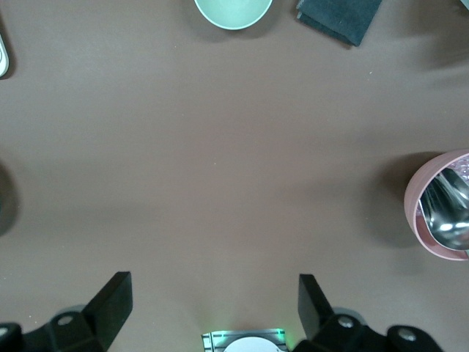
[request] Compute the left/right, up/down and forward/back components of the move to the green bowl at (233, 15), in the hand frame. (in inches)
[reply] right by 0.4 in, up by 11.0 in, forward by 12.4 in
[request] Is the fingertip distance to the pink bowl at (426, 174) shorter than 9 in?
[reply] no
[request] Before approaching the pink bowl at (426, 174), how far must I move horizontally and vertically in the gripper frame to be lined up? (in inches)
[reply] right by 12.9 in, up by 1.2 in
